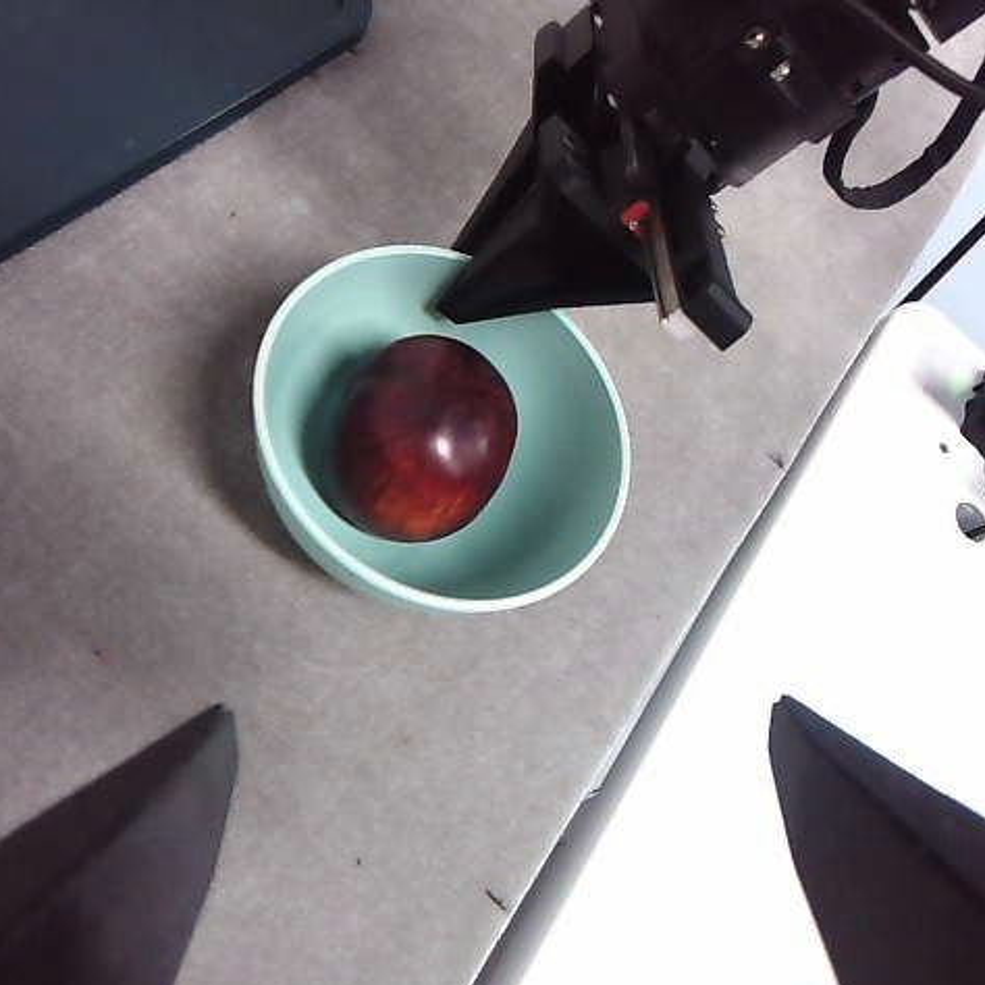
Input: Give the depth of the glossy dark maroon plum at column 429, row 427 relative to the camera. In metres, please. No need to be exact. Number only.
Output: 0.28
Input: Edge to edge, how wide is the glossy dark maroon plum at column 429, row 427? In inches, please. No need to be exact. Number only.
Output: 2
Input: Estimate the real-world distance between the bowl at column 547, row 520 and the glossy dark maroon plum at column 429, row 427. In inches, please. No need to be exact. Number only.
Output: 2
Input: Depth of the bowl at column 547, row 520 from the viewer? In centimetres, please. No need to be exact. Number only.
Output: 31
